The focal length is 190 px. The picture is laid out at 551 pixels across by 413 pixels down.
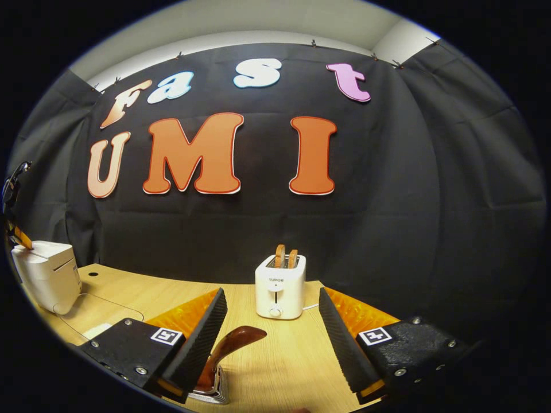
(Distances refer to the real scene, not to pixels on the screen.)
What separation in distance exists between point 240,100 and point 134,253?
0.796 m

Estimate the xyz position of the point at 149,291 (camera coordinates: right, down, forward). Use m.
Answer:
(-0.442, 0.334, 0.467)

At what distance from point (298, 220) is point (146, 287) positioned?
628 mm

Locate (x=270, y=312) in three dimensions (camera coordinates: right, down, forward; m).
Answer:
(-0.011, 0.296, 0.382)

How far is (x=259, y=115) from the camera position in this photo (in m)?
0.560

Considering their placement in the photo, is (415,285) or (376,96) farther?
(376,96)

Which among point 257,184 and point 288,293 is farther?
point 257,184

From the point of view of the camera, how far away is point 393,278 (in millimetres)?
488

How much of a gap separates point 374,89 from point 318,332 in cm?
106.2

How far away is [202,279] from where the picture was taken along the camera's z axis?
0.599 m

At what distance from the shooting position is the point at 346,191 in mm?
603

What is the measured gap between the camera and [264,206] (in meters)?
0.584

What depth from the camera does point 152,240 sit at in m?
0.567

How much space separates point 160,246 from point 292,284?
50.6 centimetres

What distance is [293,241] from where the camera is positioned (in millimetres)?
604

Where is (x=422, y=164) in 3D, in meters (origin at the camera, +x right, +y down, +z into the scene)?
(0.526, -0.175, 0.483)

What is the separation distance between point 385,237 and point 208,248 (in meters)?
0.610

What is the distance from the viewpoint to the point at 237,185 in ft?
1.855

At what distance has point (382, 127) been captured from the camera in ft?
1.941

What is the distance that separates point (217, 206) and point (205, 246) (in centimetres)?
16.8
